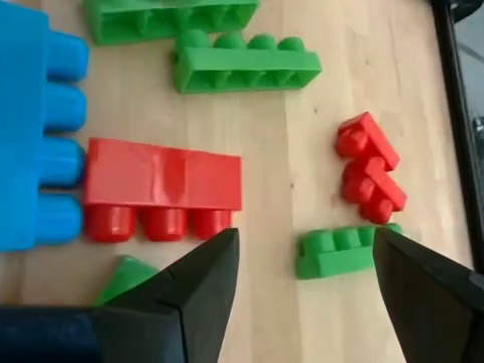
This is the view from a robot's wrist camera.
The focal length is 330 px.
Putting the green brick at (126, 21) into the spot the blue block at (14, 58) currently occupies means moving it which way in the image, right or left?
a) left
b) right
a
With a horizontal ruler's zero at the left edge of the photo, which has the smaller reading, the blue block at (14, 58) or the small green block at (133, 273)?
a) the small green block
b) the blue block
b
Scanning this image left to right, as in English, would you reach the green brick at (126, 21) after or before the centre?
a) before
b) after
a
Counting pixel rows from the top of the image, which of the small green block at (133, 273) or the green brick at (126, 21) has the higher row index?
a) the green brick
b) the small green block
b
